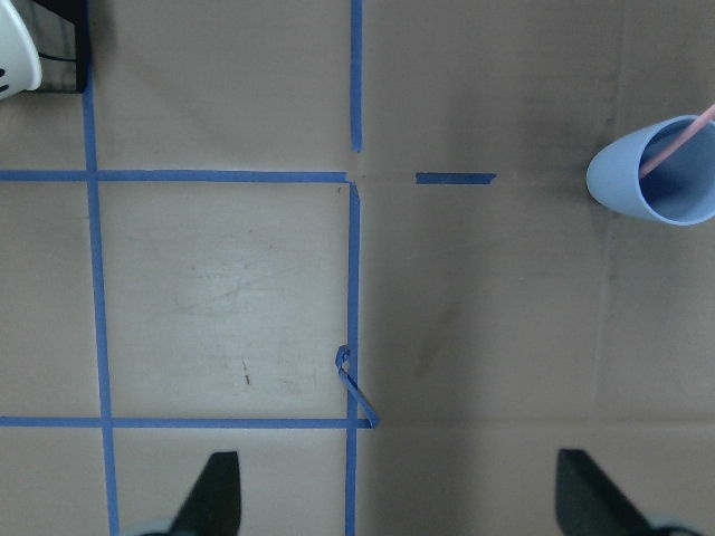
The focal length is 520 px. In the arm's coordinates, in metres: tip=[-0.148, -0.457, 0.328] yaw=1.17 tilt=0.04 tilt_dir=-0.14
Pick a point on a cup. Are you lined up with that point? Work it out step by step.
Cup: at (654, 173)
Going straight down, the gripper lands at: (370, 280)
Gap right in the picture ≈ 0.252 m
Gap up in the picture ≈ 0.097 m
Picture right, in the arm's axes = (cos(yaw), sin(yaw)) = (cos(1.17), sin(1.17)) = (0.390, 0.921)
Picture up, in the arm's axes = (-sin(yaw), cos(yaw)) = (-0.921, 0.390)
Move = gap right × picture right + gap up × picture up = 0.252 × (0.390, 0.921) + 0.097 × (-0.921, 0.390) = (0.009, 0.270) m
Goal = tip + move = (-0.148, -0.457) + (0.009, 0.270) = (-0.139, -0.187) m
Length of the move = √(0.009² + 0.270²) = 0.270 m
Lined up (within 0.02 m)? 0.270 ≥ 0.02, so no
